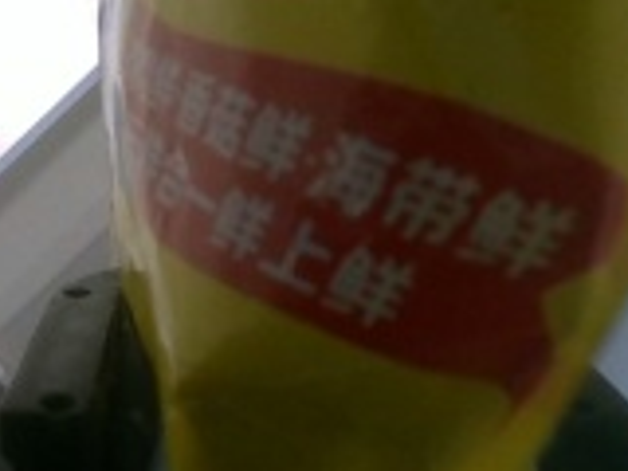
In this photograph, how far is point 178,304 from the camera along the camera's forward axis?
0.061 metres

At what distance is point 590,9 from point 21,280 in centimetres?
175.3

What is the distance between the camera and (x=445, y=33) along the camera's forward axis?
5.2 cm

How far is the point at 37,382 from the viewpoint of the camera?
78mm

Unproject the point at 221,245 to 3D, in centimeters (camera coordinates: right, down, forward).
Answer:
(-0.7, 0.1, 5.9)

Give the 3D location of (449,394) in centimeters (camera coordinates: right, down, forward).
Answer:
(0.9, 1.1, 5.8)

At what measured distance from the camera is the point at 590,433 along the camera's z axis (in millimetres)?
78

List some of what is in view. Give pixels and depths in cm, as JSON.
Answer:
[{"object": "bag", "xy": [351, 245], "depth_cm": 5.6}]

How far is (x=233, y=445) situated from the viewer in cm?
6.0

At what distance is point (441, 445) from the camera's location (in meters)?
0.058

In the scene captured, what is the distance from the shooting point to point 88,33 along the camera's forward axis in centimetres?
54.7

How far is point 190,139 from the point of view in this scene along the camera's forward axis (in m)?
0.060
